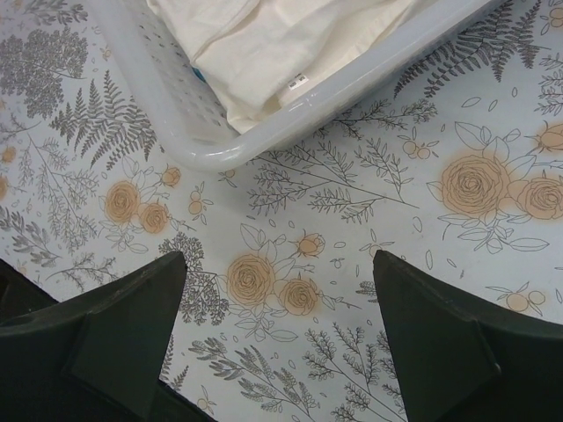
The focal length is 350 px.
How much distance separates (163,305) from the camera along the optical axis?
0.12m

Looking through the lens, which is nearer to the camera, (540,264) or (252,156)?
(252,156)

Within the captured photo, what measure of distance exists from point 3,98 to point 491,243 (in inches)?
20.23

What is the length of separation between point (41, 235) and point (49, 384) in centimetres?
34.7

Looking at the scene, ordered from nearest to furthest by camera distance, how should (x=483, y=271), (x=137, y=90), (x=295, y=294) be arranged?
(x=137, y=90), (x=483, y=271), (x=295, y=294)

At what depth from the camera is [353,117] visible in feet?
0.85

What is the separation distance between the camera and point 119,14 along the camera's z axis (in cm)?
20.8

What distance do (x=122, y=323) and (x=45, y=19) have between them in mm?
454

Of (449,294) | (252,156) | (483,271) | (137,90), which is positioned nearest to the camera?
(449,294)

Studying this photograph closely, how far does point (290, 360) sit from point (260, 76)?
7.62 inches

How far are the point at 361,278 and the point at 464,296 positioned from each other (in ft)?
0.50

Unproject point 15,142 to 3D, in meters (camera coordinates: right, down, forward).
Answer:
(-0.296, -0.080, 0.380)

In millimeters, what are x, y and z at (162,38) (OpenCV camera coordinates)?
(-81, -119, 231)

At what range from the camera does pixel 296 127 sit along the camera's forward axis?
0.531 ft

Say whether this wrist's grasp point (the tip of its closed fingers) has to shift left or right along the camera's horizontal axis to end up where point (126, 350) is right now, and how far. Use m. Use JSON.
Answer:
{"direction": "left", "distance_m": 0.041}

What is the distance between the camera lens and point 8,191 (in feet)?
1.22

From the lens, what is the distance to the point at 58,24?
0.38 metres

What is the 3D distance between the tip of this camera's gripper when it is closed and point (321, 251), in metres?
0.11

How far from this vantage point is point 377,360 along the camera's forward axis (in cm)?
23.2

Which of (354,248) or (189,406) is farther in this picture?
(189,406)

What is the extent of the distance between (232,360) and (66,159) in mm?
263

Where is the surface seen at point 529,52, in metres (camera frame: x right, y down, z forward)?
(0.164, -0.108, 0.227)

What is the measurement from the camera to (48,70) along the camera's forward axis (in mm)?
377

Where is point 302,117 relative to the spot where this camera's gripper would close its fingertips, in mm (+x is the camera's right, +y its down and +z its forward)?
(11, -64, 10)

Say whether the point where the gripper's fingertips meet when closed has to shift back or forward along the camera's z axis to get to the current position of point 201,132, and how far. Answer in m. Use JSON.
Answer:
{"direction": "forward", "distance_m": 0.047}

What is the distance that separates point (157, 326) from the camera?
0.12 metres

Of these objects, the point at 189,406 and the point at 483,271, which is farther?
the point at 189,406
